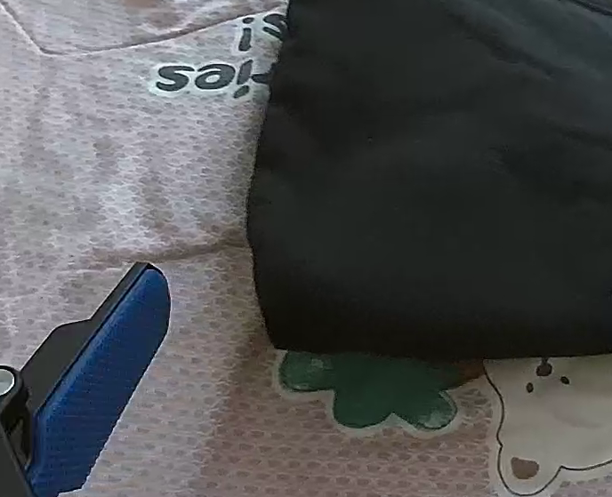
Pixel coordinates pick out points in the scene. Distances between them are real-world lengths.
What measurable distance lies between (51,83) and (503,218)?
0.652ft

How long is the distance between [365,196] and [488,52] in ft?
0.307

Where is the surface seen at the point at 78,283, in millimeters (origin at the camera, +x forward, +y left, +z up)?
(179, 78, -15)

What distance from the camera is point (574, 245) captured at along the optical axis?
0.558 ft

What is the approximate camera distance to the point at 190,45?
239 millimetres

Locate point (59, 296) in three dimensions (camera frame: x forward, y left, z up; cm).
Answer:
(17.6, 8.5, -2.0)

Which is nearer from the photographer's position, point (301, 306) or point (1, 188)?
point (301, 306)

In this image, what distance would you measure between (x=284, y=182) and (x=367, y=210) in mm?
28

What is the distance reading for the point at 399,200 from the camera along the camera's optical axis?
175mm

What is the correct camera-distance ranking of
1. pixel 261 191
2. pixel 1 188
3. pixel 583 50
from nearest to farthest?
pixel 261 191, pixel 1 188, pixel 583 50

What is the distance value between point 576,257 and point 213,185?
0.429 ft

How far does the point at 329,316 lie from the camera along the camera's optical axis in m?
0.154

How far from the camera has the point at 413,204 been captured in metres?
0.174

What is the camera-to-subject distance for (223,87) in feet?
0.736

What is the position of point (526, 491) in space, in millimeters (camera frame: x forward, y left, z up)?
(156, -66, -82)

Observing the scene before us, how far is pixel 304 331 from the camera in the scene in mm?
155

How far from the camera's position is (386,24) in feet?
0.683

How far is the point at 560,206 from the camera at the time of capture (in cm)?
17.7

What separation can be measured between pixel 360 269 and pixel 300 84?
77mm

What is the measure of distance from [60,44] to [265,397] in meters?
0.189

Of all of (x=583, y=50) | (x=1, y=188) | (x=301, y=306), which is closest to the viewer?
(x=301, y=306)

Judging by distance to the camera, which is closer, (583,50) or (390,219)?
(390,219)

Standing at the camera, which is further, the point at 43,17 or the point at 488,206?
the point at 43,17
